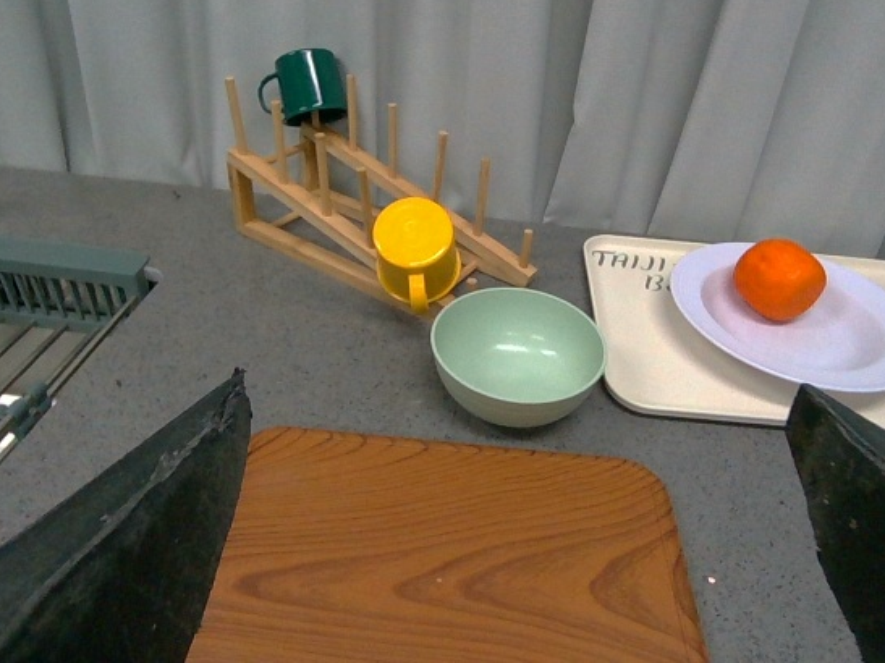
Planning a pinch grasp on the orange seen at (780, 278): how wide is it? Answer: 0.075 meters
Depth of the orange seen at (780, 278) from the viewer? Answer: 0.592 meters
